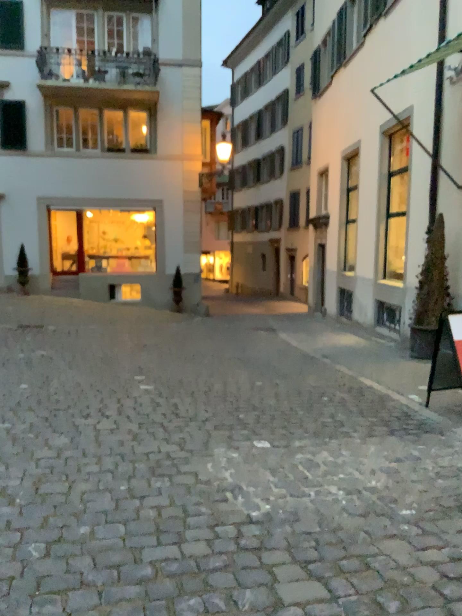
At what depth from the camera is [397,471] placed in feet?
11.6

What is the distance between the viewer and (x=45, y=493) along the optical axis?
9.36 ft

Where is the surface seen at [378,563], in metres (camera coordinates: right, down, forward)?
(0.67, 1.19, 2.37)

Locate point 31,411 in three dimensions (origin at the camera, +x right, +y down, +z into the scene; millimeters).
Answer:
(-1647, 914, 4297)

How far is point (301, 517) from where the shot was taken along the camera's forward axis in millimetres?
2762

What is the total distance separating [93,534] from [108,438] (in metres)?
1.35

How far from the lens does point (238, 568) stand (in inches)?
88.8

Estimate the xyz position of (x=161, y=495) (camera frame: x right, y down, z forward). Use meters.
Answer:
(-0.38, 1.09, 2.89)

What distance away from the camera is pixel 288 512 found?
281cm

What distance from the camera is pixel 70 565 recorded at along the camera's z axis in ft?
7.23

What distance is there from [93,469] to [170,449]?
0.59m

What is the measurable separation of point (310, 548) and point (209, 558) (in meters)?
0.49

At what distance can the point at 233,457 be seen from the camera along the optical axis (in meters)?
3.55

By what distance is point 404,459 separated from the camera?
378 centimetres

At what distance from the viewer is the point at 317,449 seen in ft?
12.6
